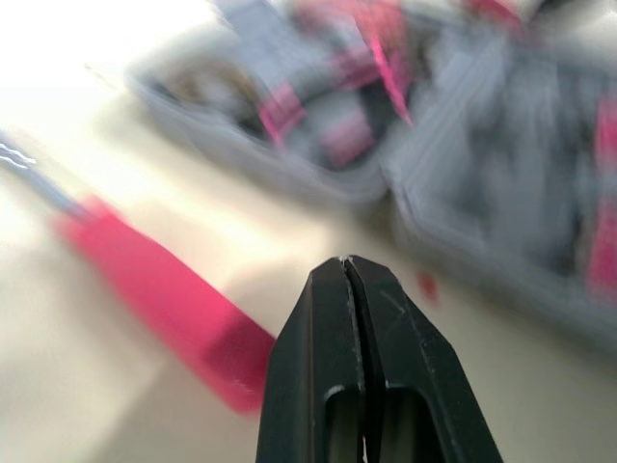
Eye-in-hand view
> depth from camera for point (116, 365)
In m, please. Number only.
0.095
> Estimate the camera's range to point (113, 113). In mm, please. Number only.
153
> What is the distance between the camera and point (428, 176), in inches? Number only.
5.3
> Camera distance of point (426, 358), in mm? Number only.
61
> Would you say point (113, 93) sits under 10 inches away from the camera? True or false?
true
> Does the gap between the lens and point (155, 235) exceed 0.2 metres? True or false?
false
